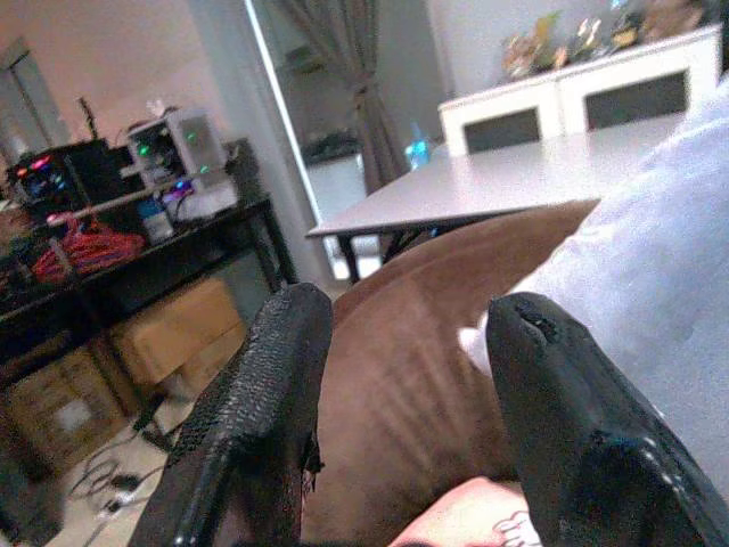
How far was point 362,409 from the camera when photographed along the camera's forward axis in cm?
65.1

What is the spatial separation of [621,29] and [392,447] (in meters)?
1.350

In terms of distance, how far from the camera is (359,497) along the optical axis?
0.622m

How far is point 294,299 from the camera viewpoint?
0.086m

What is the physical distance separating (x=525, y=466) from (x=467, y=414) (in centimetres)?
64.4

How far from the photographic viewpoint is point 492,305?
3.95 inches

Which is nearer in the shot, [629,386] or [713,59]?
[629,386]

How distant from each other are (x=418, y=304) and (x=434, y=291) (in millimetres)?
33

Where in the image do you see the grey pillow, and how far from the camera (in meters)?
(649, 274), 0.245 meters

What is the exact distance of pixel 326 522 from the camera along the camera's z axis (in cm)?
59.5

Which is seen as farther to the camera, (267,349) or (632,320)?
(632,320)

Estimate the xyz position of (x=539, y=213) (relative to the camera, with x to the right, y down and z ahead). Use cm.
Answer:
(27.0, -9.8, 74.2)

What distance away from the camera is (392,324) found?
70.5cm

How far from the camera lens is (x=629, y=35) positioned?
4.271 feet

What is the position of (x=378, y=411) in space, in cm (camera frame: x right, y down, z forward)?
(1.1, 19.6, 66.0)

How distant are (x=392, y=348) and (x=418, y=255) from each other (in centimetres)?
16.9

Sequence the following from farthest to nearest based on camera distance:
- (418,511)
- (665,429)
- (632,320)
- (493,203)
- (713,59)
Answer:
(713,59) > (493,203) > (418,511) > (632,320) > (665,429)

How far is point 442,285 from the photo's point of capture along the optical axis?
0.721 metres
